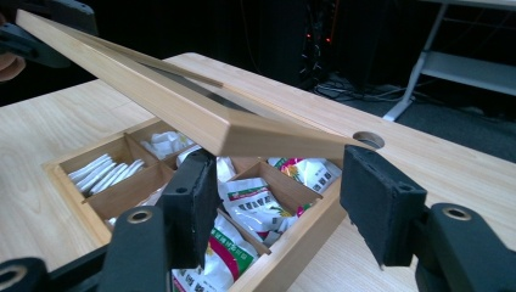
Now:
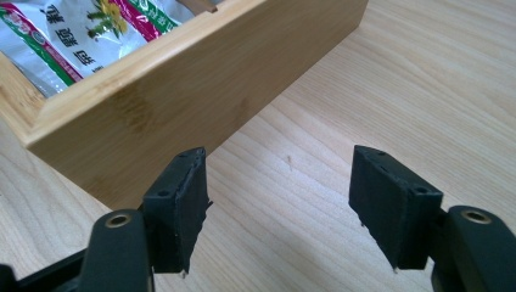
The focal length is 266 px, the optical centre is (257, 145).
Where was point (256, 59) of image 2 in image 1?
[289, 266]
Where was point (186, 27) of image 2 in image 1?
[255, 268]
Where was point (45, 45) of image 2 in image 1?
[173, 279]
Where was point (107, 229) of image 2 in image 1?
on the gripper
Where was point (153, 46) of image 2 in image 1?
[239, 286]
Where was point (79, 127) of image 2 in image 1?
out of view
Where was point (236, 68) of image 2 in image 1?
[278, 277]
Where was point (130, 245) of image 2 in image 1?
on the gripper
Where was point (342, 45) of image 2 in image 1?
[342, 226]
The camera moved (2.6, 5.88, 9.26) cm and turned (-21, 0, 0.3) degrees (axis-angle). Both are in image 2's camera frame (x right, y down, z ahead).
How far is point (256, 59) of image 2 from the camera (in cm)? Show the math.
Match in image 1: (289, 266)
Lens distortion: small
Corrected for the turn = (289, 266) rotated by (21, 0, -0.3) degrees = (287, 161)
Parallax in y = 161 - 59 = 102 px
Pixels from centre = 161 - 145 = 16 px
Depth = (focal length * move down - pixels from centre * move ahead) / parallax = (266 * 5.88 - 16 * 9.26) / 102 = (1564.08 - 148.16) / 102 = 1415.92 / 102 = 13.9 cm
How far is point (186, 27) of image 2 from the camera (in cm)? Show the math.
Match in image 1: (255, 268)
Lens distortion: small
Corrected for the turn = (255, 268) rotated by (21, 0, -0.3) degrees = (256, 163)
Parallax in y = 163 - 27 = 136 px
Pixels from centre = 163 - 145 = 18 px
Depth = (focal length * move down - pixels from centre * move ahead) / parallax = (266 * 5.88 - 18 * 9.26) / 136 = (1564.08 - 166.68) / 136 = 1397.4 / 136 = 10.3 cm
